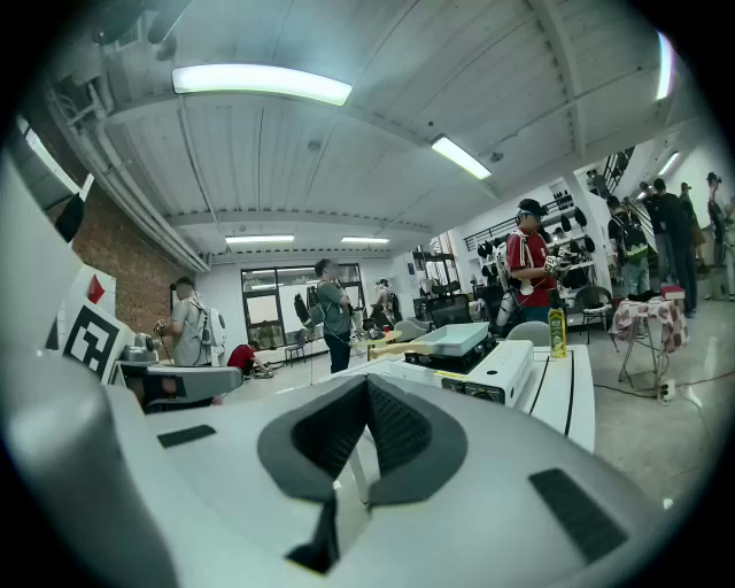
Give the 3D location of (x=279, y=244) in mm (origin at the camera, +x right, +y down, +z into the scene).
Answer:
(-1945, -1110, 3567)

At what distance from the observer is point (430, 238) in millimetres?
4240

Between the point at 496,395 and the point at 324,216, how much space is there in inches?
125.46

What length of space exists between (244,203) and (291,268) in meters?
2.24

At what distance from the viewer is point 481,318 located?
7.323ft

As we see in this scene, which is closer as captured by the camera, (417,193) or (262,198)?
(262,198)

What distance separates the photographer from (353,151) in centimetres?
165.6

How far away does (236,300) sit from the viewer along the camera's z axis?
3.54 metres

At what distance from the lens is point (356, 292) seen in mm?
4601

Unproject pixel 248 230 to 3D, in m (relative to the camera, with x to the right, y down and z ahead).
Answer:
(-2.149, -1.156, 2.704)

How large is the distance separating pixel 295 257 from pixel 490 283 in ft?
13.46

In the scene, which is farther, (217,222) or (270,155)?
(217,222)

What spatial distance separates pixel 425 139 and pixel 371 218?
6.221 ft

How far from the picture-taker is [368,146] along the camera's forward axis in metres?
1.62

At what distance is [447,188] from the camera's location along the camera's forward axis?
2.59 meters

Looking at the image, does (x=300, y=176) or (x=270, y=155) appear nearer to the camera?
(x=270, y=155)

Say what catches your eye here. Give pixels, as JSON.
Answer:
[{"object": "pan", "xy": [457, 338]}]

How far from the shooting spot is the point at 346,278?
182.33 inches
